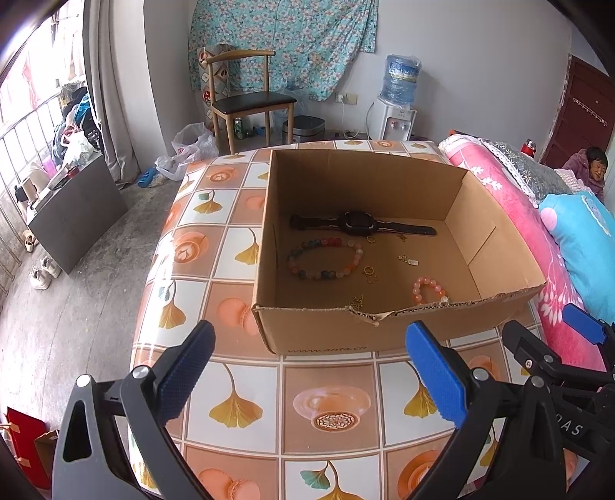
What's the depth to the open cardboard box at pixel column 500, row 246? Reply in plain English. From the lens, the open cardboard box at pixel column 500, row 246 is about 0.240 m away.
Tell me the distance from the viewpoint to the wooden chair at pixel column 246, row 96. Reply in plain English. As far as I can tell, the wooden chair at pixel column 246, row 96 is 1.111 m from the camera.
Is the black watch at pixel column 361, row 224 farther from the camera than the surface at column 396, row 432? yep
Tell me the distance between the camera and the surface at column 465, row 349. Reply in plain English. The camera is separated from the surface at column 465, row 349 by 0.234 m.
